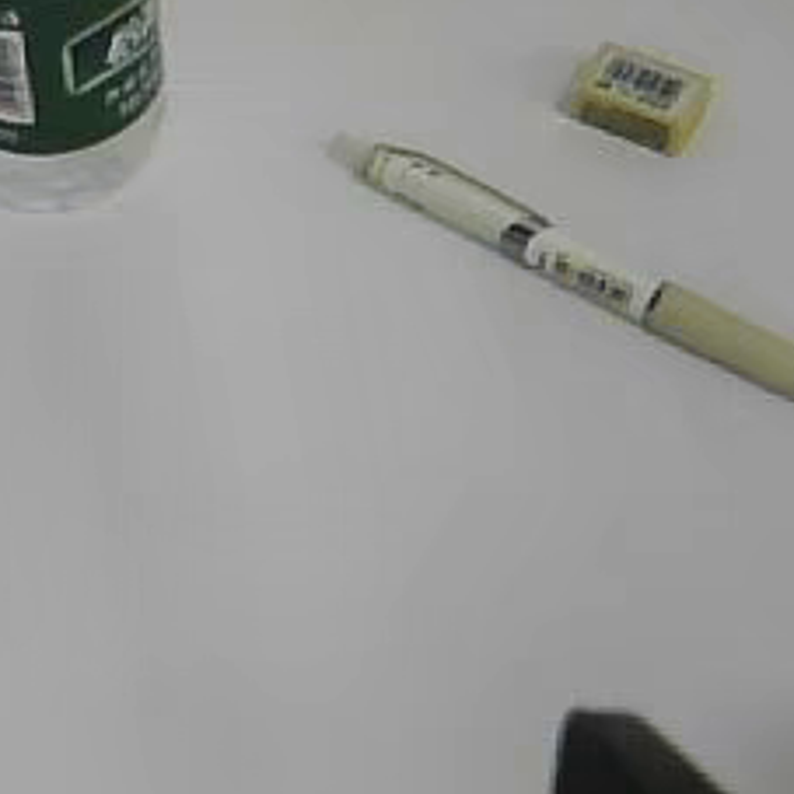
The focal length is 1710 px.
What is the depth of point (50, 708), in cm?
37.2
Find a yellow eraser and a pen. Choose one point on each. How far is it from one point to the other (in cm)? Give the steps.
Yellow eraser: at (634, 96), depth: about 45.5 cm
Pen: at (414, 176), depth: about 45.0 cm
Gap in the image plane: about 6.3 cm
Depth gap = 45.5 - 45.0 = 0.5 cm
Distance = sqrt(gap in the image plane^2 + depth gap^2) = sqrt(6.3^2 + 0.5^2) = 6.3 cm
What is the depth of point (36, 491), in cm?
40.4
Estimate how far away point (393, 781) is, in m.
0.359
